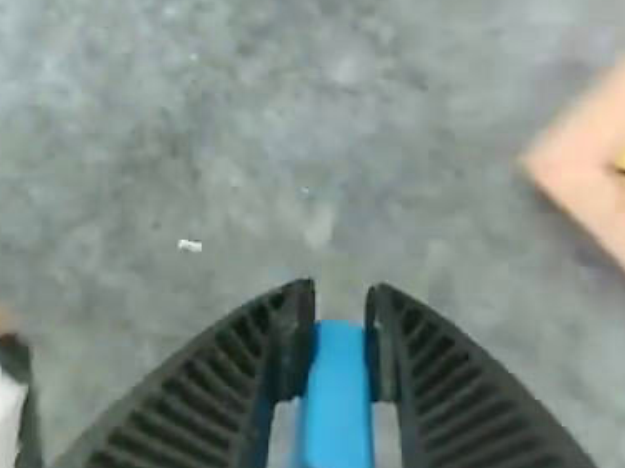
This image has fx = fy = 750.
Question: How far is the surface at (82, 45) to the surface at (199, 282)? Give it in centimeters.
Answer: 5.3 cm.

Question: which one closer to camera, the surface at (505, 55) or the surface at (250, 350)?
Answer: The surface at (250, 350).

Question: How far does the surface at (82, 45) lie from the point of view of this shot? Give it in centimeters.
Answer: 14.6 cm.

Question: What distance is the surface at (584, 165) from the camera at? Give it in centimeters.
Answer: 14.3 cm.

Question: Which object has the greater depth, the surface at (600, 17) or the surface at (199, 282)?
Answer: The surface at (199, 282).

